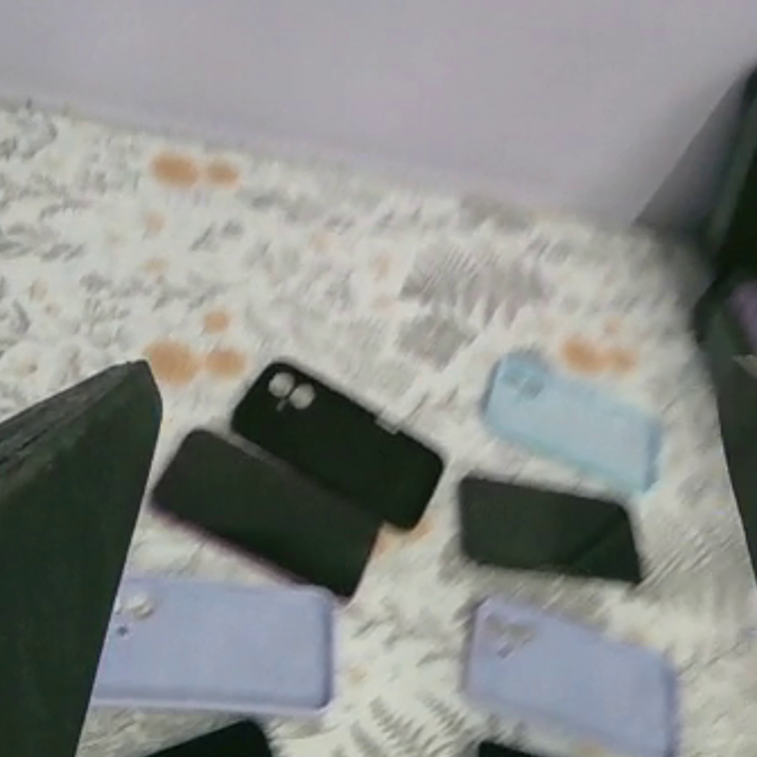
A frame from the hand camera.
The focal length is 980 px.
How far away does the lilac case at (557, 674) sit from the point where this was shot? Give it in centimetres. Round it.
64 centimetres
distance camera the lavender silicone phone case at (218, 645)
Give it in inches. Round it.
23 inches
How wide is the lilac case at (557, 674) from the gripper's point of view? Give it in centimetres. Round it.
7 centimetres
